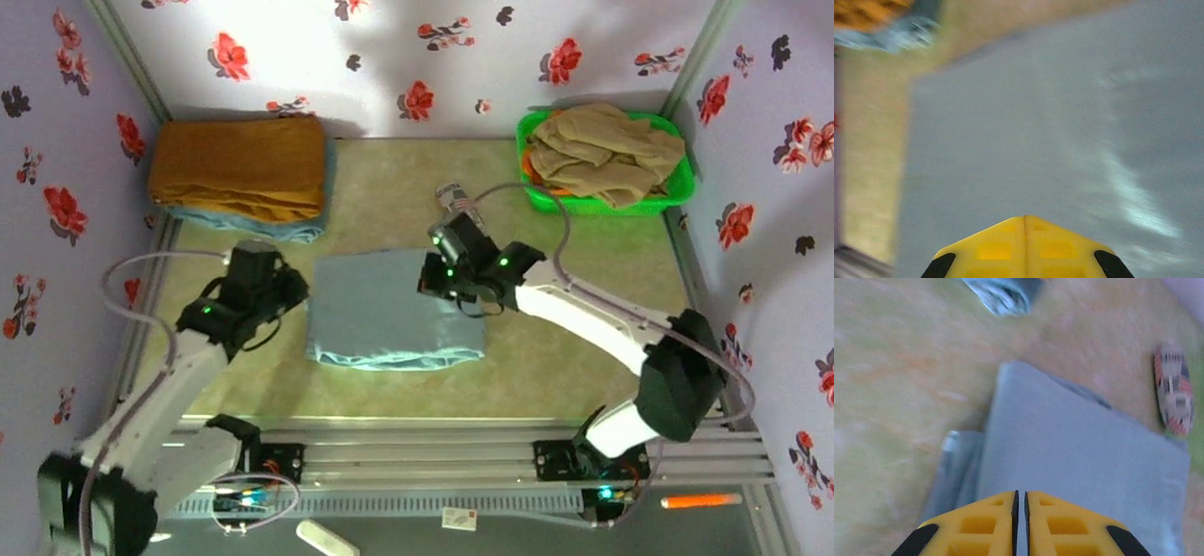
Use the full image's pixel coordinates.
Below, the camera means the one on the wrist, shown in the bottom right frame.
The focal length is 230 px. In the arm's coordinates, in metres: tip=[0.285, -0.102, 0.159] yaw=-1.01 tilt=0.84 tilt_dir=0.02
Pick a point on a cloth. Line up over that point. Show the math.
Cloth: at (1076, 458)
Where the gripper would land: (949, 471)
Offset right in the picture ≈ 0.127 m
Offset up in the picture ≈ 0.015 m
Picture right, in the arm's axes = (cos(yaw), sin(yaw)) = (cos(-1.01), sin(-1.01)) = (0.532, -0.847)
Picture up, in the arm's axes = (-sin(yaw), cos(yaw)) = (0.847, 0.532)
Move = offset right × picture right + offset up × picture up = 0.127 × (0.532, -0.847) + 0.015 × (0.847, 0.532) = (0.080, -0.100) m
New position = tip + move = (0.285, -0.102) + (0.080, -0.100) = (0.365, -0.202) m
Distance to move = √(0.080² + (-0.100)²) = 0.128 m
Lined up to begin with (within 0.02 m)? 0.128 ≥ 0.02, so no
